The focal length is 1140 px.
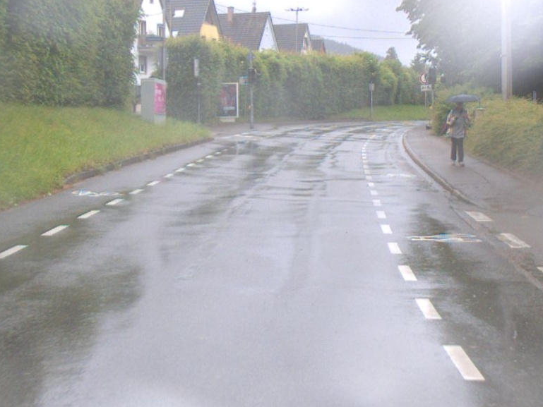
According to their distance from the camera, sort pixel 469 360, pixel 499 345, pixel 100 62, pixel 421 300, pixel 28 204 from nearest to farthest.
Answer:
pixel 469 360 → pixel 499 345 → pixel 421 300 → pixel 28 204 → pixel 100 62

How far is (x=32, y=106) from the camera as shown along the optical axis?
3088 cm

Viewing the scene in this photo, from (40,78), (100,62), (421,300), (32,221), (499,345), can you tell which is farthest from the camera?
(100,62)

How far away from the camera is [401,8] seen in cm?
7814

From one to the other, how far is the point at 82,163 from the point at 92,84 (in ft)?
52.6

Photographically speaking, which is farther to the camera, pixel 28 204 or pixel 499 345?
pixel 28 204

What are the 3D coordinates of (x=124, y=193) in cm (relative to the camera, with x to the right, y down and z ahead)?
(-254, -17, 1985)

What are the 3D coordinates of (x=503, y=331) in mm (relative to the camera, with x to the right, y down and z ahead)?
(1652, 868, 8163)

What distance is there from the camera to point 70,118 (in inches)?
1226

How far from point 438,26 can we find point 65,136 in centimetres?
4324

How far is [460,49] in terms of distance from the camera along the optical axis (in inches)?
2393

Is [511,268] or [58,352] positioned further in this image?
[511,268]

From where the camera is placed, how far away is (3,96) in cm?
2892

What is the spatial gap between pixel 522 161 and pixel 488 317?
52.2 ft

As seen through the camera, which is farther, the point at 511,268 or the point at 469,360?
the point at 511,268

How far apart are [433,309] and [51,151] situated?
50.8ft

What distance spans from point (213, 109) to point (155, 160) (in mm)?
32120

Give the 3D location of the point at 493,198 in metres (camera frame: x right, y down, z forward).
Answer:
(3.77, -0.08, 19.35)

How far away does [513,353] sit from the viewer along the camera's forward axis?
741 centimetres

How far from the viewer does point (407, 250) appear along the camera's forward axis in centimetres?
1281

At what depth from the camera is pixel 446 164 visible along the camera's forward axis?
27072 mm

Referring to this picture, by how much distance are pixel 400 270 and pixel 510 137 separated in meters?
15.6

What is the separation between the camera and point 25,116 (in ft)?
92.0
